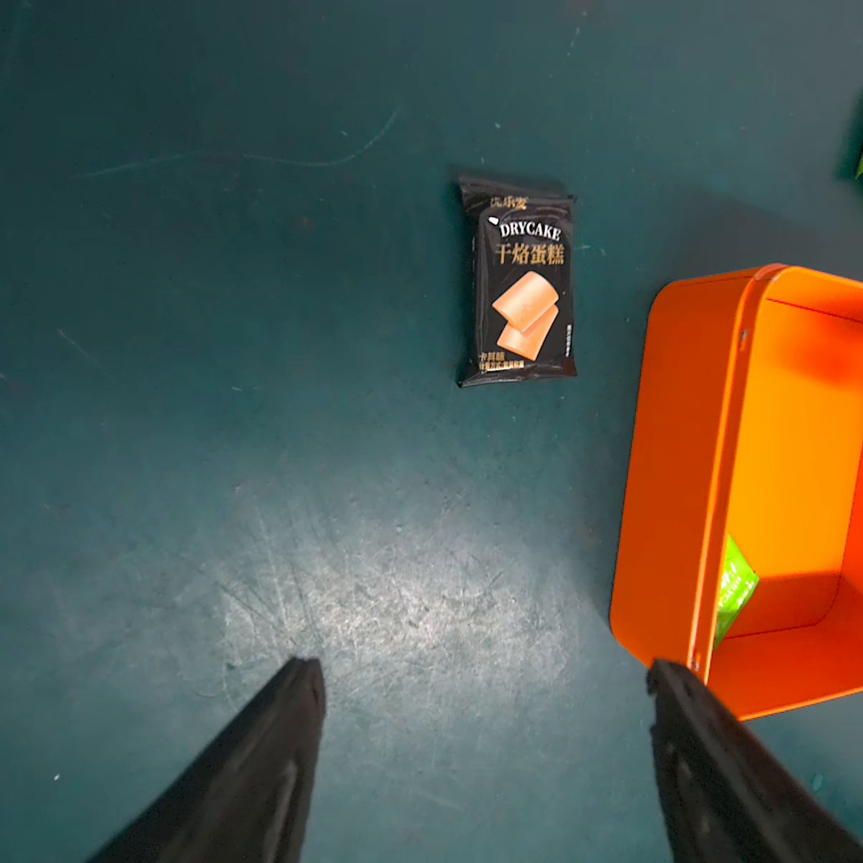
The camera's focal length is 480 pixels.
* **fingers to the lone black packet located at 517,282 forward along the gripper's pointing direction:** 12.9cm
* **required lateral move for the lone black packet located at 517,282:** Right
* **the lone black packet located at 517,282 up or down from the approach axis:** Up
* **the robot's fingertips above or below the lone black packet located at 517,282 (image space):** Below
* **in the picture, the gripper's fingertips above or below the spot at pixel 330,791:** Above
